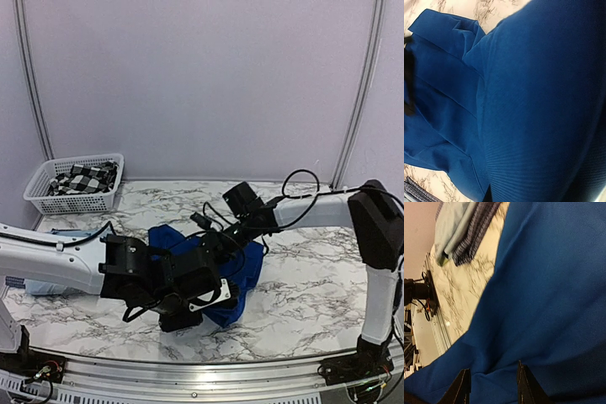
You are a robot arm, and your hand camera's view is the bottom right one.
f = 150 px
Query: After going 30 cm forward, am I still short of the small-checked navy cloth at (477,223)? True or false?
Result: False
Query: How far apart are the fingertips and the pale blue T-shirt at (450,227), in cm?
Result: Around 25.7 cm to the pale blue T-shirt at (450,227).
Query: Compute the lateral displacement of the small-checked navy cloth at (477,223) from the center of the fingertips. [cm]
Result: My estimate is 1.9 cm to the left.
